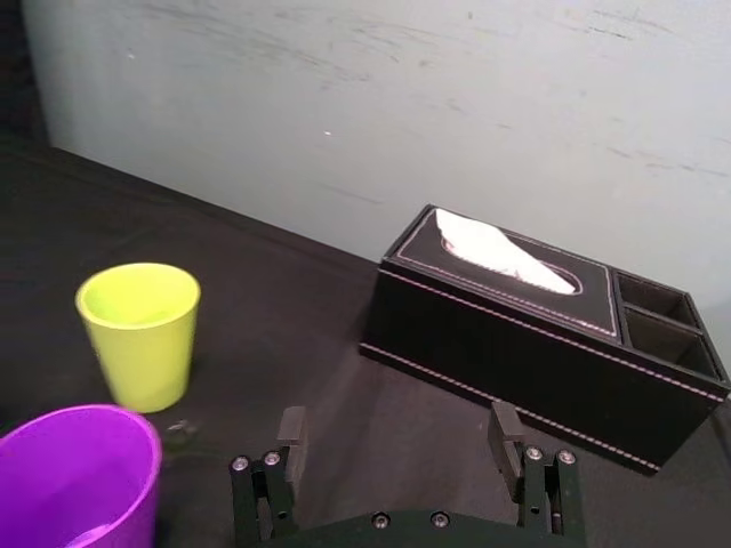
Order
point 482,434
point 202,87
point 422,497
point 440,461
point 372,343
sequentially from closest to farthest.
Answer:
point 422,497 → point 440,461 → point 482,434 → point 372,343 → point 202,87

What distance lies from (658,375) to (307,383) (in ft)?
0.782

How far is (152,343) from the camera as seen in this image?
9.81 inches

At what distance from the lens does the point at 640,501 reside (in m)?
0.307

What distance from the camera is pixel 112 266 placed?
0.409 metres

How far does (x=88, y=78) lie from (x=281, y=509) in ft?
3.268

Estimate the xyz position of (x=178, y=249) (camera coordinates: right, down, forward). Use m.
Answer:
(-0.192, -0.032, 0.450)

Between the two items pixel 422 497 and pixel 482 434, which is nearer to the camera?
pixel 422 497

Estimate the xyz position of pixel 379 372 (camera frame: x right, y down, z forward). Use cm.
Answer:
(0.8, 7.4, 36.4)

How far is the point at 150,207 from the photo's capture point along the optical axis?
1.664 feet

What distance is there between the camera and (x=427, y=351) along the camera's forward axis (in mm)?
349

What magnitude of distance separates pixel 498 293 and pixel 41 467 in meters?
0.271

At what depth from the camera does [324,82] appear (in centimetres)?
69.2

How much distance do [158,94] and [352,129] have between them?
1.274ft

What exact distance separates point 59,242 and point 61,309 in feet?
0.346

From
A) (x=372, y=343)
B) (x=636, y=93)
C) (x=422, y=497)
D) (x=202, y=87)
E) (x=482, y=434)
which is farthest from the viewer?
(x=202, y=87)

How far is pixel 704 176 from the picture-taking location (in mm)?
566

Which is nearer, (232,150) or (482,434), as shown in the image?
(482,434)

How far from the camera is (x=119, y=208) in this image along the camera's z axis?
494 millimetres

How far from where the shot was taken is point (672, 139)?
561 mm

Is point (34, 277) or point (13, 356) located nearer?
point (13, 356)

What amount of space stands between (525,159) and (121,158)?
2.591 ft

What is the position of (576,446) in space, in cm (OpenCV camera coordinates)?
(15.5, 12.5, 33.6)
